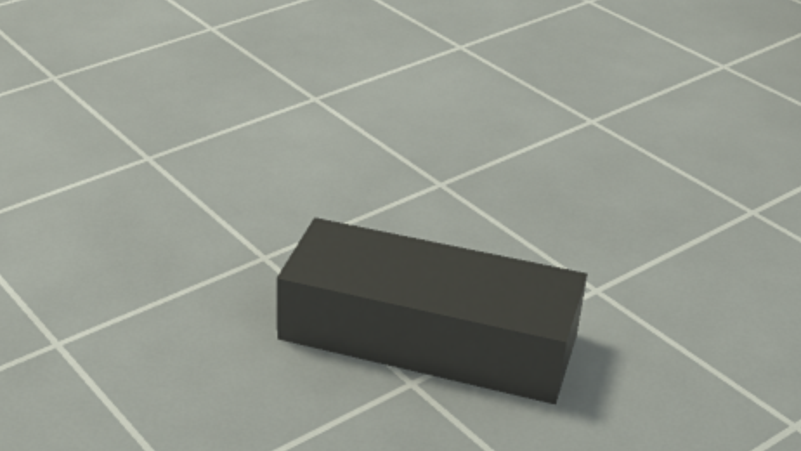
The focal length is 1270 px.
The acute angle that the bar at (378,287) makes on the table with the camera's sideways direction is 16°.
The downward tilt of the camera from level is 35°.
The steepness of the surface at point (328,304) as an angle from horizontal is 90°.
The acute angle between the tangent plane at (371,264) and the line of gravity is 90°.
